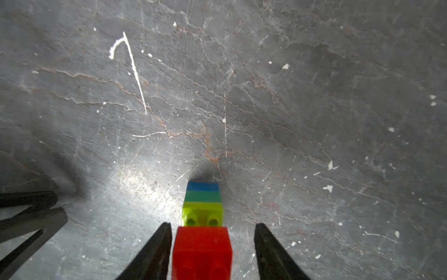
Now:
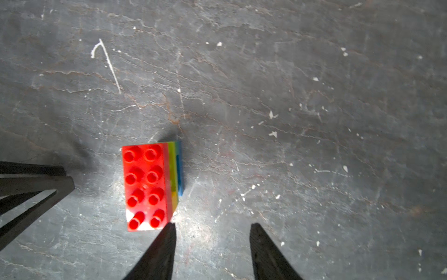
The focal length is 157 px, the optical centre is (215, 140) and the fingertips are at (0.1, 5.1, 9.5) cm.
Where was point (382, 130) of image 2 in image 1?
[446, 197]
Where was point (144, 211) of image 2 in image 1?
out of view
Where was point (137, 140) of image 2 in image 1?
[162, 176]
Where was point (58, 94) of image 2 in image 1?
[59, 103]
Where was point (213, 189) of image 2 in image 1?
[248, 243]
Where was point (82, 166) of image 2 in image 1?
[89, 200]
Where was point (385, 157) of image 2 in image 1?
[441, 226]
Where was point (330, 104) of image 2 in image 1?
[399, 162]
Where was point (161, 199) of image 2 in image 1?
out of view
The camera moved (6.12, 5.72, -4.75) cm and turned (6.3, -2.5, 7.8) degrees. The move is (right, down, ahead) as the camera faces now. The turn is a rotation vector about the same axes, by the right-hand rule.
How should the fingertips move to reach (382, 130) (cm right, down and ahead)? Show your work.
Same point in image 1: (446, 197)
Lens distortion: small
With the camera's turn undone = (446, 197) rotated by (-6.3, 2.5, -7.8) degrees = (487, 186)
Disparity in x = 487 - 382 = 105 px
Pixels from centre = 487 - 215 = 272 px
Depth = (focal length * move right - pixels from centre * move ahead) / disparity = (157 * 6.12 - 272 * (-4.75)) / 105 = (960.84 - (-1292)) / 105 = 2252.84 / 105 = 21.5 cm
Right of the camera = (x - centre x) * depth / focal length = (382 - 215) * 21.5 / 157 = 22.9 cm
Down from the camera = (y - centre y) * depth / focal length = (130 - 140) * 21.5 / 157 = -1.4 cm
Offset = (right, down, depth) - fingertips = (22.9, -1.4, 21.5) - (0.1, 5.1, 9.5) = (22.8, -6.5, 12.0) cm
Between the fingers? no
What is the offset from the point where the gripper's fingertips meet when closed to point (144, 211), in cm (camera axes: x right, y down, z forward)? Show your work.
Same point in image 1: out of view, so can't triangulate
Depth by eye ≈ 12.0 cm
Right of the camera ≈ -5.5 cm
Down from the camera ≈ 5.0 cm
Offset = (right, down, depth) - fingertips = (-5.5, 5.0, 12.0) - (0.1, 5.1, 9.5) = (-5.6, -0.1, 2.5) cm
Between the fingers? no
